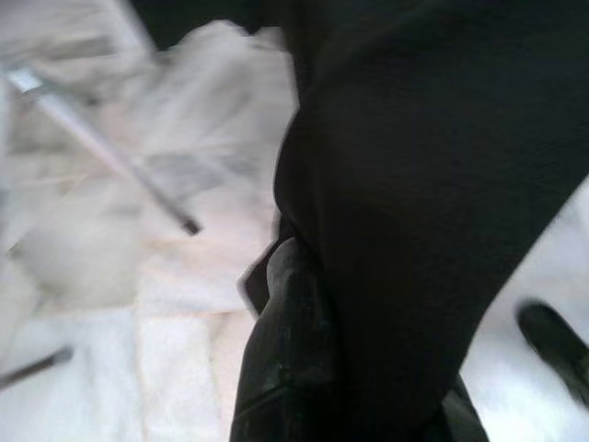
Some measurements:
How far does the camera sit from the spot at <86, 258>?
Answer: 82.0 cm.
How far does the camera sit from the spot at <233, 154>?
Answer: 83.3 cm.
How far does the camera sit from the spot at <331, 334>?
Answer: 6.1 cm.
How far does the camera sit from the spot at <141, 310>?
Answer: 76.3 cm.
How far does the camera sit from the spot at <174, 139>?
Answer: 86.1 cm.
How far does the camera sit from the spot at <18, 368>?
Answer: 78.1 cm.
